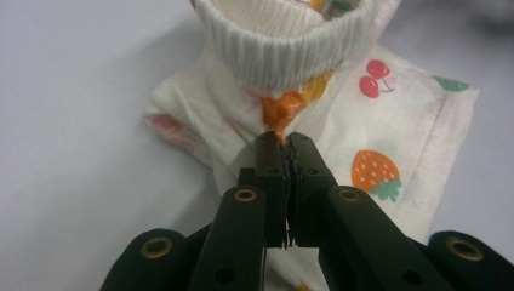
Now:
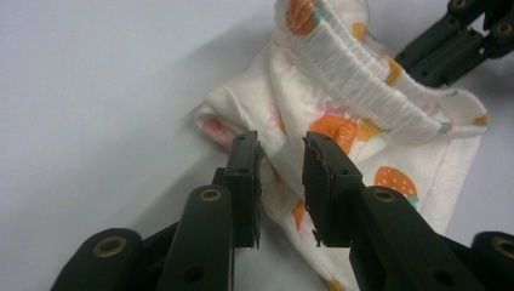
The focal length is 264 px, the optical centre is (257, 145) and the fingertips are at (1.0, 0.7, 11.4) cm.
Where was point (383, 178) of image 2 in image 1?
[362, 163]
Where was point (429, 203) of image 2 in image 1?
[414, 186]
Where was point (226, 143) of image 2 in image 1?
[178, 140]
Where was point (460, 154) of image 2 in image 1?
[451, 127]
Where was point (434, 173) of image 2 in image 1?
[420, 153]
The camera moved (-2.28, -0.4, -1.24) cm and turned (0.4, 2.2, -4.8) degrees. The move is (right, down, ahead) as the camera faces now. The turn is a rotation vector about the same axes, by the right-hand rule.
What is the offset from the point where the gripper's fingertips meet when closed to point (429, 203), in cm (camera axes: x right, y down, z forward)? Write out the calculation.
Same point in image 1: (414, 186)
Lens distortion: small
Without the rotation = (414, 186) rotated by (-0.4, -2.2, 4.8) degrees = (397, 199)
Parallax in x = 397 - 429 = -32 px
Pixels from centre = 397 - 257 = 140 px
Depth = (focal length * move right - pixels from centre * move ahead) / parallax = (264 * (-2.28) - 140 * (-1.24)) / (-32) = (-601.92 - (-173.6)) / (-32) = -428.32 / (-32) = 13.4 cm
Right of the camera ≈ 8.9 cm
Down from the camera ≈ 2.9 cm
Offset = (right, down, depth) - fingertips = (8.9, 2.9, 13.4) - (1.0, 0.7, 11.4) = (7.9, 2.2, 2.0) cm
Would the fingertips close on that exact spot? no
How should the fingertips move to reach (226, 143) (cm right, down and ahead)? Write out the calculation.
Same point in image 1: (178, 140)
Lens distortion: small
Without the rotation = (178, 140) rotated by (-0.4, -2.2, 4.8) degrees = (167, 135)
Parallax in x = 167 - 226 = -59 px
Pixels from centre = 167 - 257 = -90 px
Depth = (focal length * move right - pixels from centre * move ahead) / parallax = (264 * (-2.28) - (-90) * (-1.24)) / (-59) = (-601.92 - 111.6) / (-59) = -713.52 / (-59) = 12.1 cm
Right of the camera = (x - centre x) * depth / focal length = (226 - 257) * 12.1 / 264 = -1.4 cm
Down from the camera = (y - centre y) * depth / focal length = (143 - 145) * 12.1 / 264 = -0.1 cm
Offset = (right, down, depth) - fingertips = (-1.4, -0.1, 12.1) - (1.0, 0.7, 11.4) = (-2.4, -0.8, 0.7) cm
Would the fingertips close on that exact spot? maybe
